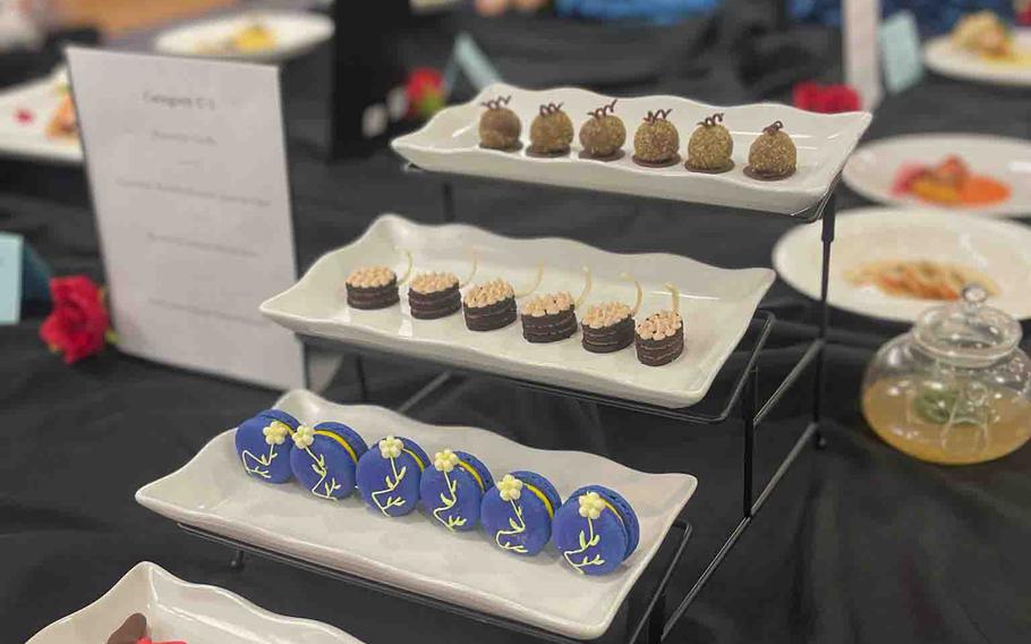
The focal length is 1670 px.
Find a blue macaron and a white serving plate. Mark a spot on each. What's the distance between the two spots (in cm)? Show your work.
Blue macaron: at (596, 530), depth: about 98.6 cm
White serving plate: at (505, 346), depth: about 109.0 cm
Gap across the image: about 12.0 cm
Depth gap = 109.0 - 98.6 = 10.4 cm
Total distance = sqrt(gap across the image^2 + depth gap^2) = sqrt(12.0^2 + 10.4^2) = 15.9 cm
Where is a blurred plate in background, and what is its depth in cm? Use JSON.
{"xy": [233, 27], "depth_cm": 216.7}
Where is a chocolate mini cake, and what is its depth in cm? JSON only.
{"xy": [603, 134], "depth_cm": 114.6}
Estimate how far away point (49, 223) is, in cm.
157.5
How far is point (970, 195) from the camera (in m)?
1.570
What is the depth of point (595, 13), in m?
2.204
